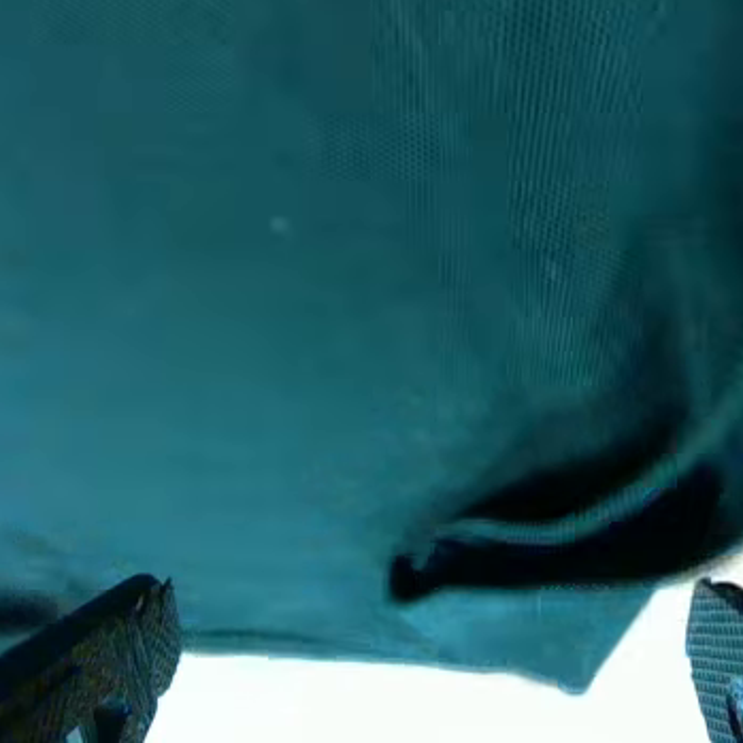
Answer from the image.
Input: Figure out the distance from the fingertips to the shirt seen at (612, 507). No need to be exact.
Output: The Euclidean distance from the gripper fingertips to the shirt seen at (612, 507) is 7 cm.
